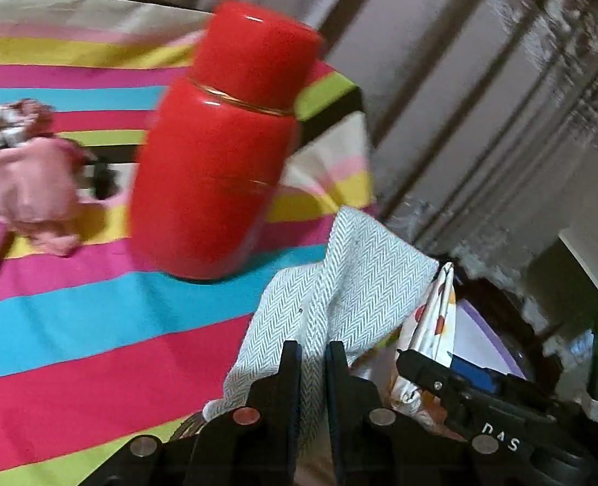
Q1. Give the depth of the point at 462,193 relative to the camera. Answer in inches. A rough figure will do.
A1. Approximately 47 inches.

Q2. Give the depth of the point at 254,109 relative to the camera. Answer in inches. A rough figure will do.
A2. Approximately 9 inches.

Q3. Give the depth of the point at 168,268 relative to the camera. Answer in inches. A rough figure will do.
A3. Approximately 11 inches.

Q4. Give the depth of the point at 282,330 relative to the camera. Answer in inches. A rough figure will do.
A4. Approximately 5 inches.

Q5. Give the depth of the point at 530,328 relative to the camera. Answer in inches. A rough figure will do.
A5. Approximately 65 inches.

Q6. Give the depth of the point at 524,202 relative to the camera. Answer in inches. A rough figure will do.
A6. Approximately 57 inches.

